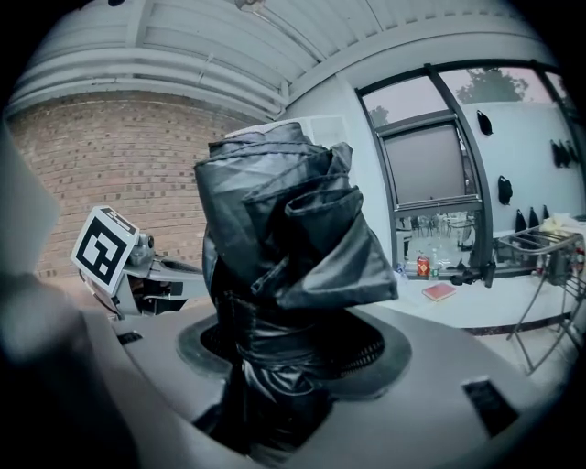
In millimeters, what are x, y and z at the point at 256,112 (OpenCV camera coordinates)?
(-460, -1488, 1364)

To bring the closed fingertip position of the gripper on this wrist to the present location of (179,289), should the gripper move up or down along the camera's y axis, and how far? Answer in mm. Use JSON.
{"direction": "down", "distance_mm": 23}

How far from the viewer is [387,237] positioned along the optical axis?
3.231 feet

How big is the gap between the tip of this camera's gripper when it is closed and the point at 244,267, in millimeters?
51

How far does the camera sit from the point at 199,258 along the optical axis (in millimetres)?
1010

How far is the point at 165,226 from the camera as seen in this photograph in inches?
32.68

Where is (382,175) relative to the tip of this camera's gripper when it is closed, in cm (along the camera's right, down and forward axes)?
(76.3, -54.4, 91.7)

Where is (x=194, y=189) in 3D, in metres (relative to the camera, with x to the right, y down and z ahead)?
(-0.844, -0.369, 1.002)

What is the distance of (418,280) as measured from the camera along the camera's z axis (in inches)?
39.91

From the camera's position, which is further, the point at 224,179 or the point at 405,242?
the point at 405,242

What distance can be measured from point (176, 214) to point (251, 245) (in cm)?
123.0

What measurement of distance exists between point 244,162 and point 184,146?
1449 mm

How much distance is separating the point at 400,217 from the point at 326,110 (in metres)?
1.310

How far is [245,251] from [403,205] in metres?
1.473

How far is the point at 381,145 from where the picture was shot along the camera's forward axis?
3.674 ft

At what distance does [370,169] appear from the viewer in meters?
1.003

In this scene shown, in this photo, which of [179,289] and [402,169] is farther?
[402,169]

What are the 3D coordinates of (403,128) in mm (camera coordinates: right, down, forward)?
(1044, -993, 929)

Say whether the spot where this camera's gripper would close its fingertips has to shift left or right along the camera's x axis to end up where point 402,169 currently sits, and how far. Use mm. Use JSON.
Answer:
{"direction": "right", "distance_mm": 1066}

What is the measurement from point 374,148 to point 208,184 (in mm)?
1366

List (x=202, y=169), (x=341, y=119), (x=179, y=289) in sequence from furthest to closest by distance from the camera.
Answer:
(x=341, y=119) > (x=179, y=289) > (x=202, y=169)

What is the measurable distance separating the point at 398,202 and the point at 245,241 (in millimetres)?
1501

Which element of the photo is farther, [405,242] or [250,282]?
[405,242]

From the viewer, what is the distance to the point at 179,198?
3.000 feet

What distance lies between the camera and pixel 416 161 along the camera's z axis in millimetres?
987

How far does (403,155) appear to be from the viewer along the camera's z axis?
105.1 centimetres

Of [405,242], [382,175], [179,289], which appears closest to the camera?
[179,289]
